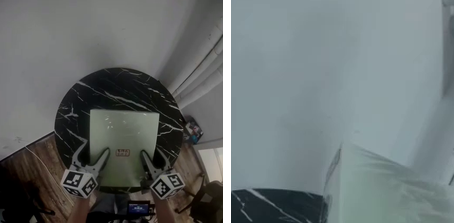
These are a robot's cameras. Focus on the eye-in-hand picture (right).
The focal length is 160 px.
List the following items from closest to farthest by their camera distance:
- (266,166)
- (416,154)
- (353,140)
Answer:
(266,166) < (353,140) < (416,154)

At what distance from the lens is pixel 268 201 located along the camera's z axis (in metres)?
0.374

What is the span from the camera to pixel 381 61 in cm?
65.0

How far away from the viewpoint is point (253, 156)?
419 mm

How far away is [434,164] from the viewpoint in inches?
34.93

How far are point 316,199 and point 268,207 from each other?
0.628ft

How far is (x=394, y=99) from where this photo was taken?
0.737 m

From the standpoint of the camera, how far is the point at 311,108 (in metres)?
0.512

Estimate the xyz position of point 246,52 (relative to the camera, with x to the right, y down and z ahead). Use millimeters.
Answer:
(-232, -153, 386)

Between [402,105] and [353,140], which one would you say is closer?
[353,140]

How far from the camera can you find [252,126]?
1.363ft

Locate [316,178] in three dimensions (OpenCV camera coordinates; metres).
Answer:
(-0.103, 0.236, 0.550)

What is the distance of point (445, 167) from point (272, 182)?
2.551 feet

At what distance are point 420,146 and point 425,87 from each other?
0.408 m

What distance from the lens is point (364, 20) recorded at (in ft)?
1.858

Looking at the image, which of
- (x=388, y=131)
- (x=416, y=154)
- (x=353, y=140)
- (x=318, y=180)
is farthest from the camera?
(x=416, y=154)

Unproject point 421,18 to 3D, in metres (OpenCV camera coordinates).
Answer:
(0.369, -0.495, 0.747)

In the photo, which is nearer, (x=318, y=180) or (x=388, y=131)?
(x=318, y=180)

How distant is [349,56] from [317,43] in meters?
0.122

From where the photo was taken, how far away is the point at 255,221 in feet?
0.911

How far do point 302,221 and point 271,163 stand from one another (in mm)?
196

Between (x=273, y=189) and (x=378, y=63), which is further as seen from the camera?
(x=378, y=63)

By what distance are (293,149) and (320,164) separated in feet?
0.393
